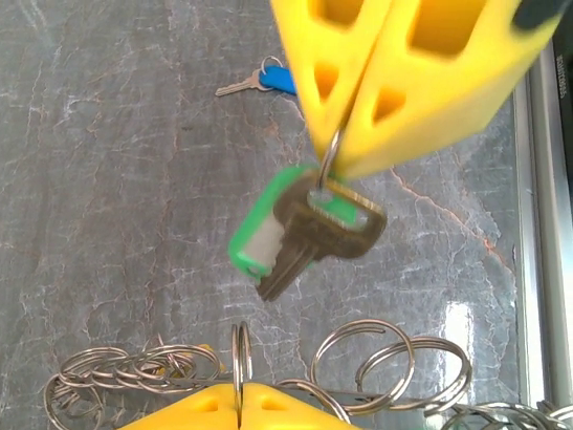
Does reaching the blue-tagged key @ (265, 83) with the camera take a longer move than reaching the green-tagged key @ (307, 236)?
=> Yes.
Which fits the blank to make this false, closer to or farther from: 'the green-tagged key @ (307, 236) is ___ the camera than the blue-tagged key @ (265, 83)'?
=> Farther from.
